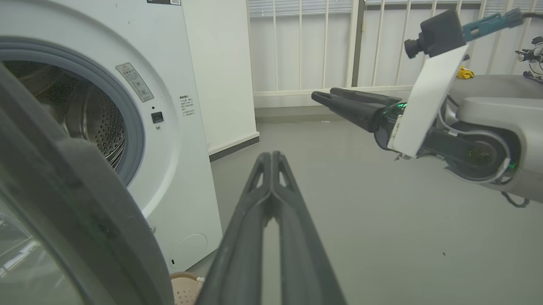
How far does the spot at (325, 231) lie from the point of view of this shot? 79.3 cm
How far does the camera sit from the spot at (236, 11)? 114.9 cm
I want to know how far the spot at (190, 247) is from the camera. 64.5 cm
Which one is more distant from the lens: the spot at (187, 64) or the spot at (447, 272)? The spot at (447, 272)
